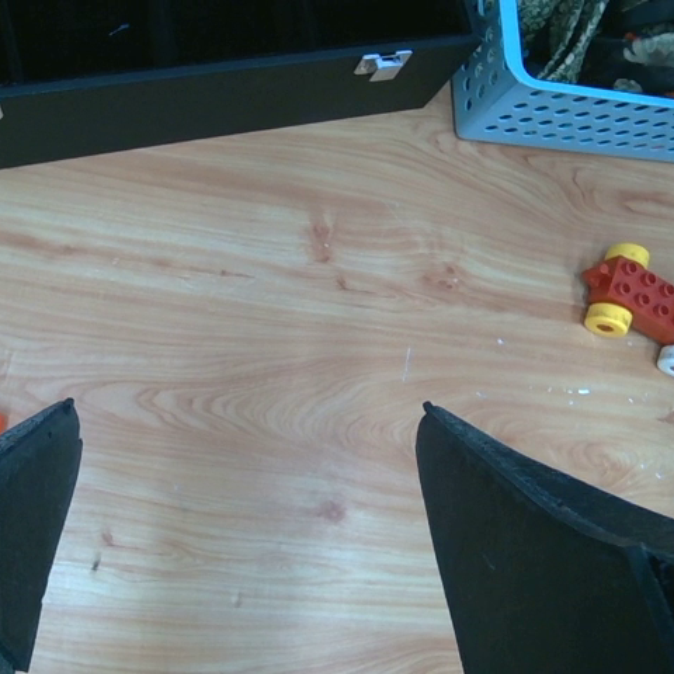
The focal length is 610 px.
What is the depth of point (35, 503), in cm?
11.8
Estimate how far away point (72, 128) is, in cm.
32.9
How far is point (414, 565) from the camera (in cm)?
37.1
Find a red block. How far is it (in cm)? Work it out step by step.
Location: (625, 287)
Opposite edges: (632, 326), (660, 278)
Span in pixels = √((660 - 632)² + (326 - 278)²) = 56 px
Physical span ≈ 3.6 cm
Distance from the camera = focal length · physical span / span in pixels = 610 · 3.6 / 56 = 39.2 cm
